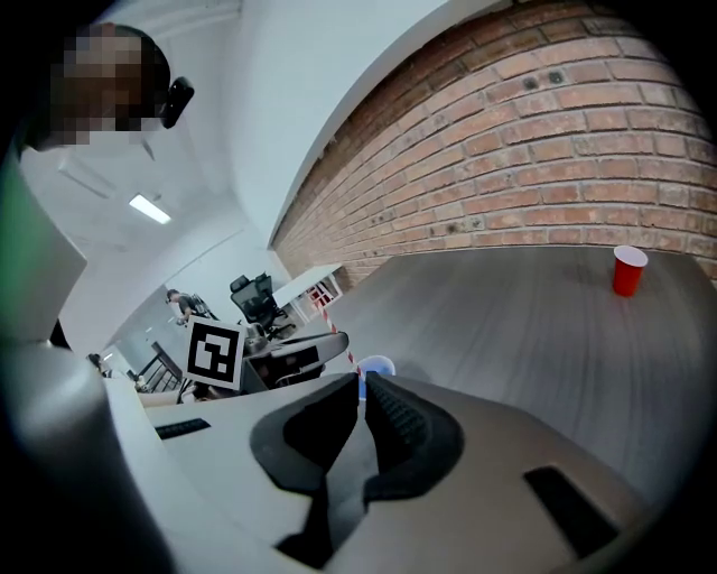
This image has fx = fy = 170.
The spot at 387,317 has a depth from the camera of forty-seven centimetres.
The distance separating the spot at 474,307 and the spot at 257,202 is roughly two hundred sixty-five centimetres.
Ranking the blue cup at pixel 376,367 and the spot at 233,371 by depth, the farther comes out as the blue cup at pixel 376,367.
The camera sees the spot at 431,339 at a depth of thirty-four centimetres.
